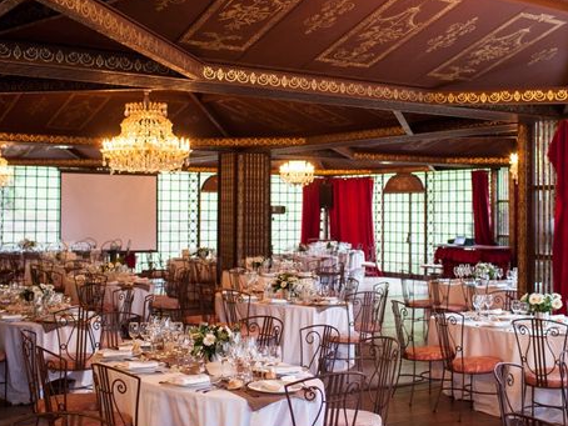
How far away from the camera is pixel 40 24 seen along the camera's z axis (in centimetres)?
652

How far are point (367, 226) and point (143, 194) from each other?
691 centimetres

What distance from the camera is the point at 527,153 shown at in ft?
35.0

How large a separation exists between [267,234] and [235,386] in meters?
11.2

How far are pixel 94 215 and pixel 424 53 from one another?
13.5 m

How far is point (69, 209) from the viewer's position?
65.0 feet

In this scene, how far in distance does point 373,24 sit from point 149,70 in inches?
85.8

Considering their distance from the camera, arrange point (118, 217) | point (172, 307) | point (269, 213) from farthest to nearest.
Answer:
point (118, 217) > point (269, 213) > point (172, 307)

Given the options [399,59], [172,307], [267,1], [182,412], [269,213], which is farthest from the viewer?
[269,213]

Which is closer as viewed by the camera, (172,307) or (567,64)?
(567,64)

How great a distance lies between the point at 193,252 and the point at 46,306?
9.08m

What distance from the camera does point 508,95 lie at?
951 cm

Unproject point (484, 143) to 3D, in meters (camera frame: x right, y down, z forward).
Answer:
(4.53, -1.58, 17.88)

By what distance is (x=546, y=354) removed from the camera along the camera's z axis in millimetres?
7319

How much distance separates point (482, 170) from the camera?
2049 centimetres

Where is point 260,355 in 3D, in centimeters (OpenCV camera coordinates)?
(-17, 103, 584)

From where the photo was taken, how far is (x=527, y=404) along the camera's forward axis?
24.5 feet

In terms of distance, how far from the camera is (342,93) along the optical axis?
29.0ft

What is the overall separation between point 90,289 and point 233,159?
5462 mm

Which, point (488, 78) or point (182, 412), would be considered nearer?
point (182, 412)

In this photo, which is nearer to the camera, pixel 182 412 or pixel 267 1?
pixel 182 412

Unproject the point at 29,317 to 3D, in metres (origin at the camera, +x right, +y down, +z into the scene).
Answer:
(-2.60, 1.07, 8.32)

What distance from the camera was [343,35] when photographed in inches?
301
